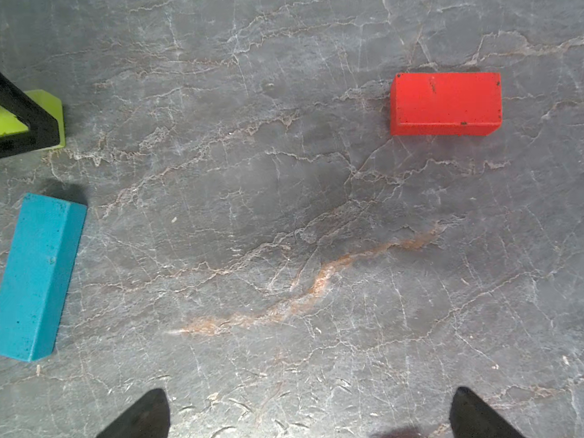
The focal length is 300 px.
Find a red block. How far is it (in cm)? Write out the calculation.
Location: (445, 104)
Endpoints: (390, 104), (501, 103)
Apparent size = sqrt((501 - 390)**2 + (104 - 103)**2) = 111 px
True size ~ 6.4 cm
Distance from the camera = focal length * true size / apparent size = 300 * 6.4 / 111 = 17.3 cm
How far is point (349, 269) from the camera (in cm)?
18.6
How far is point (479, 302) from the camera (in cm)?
18.2
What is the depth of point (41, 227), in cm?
17.8
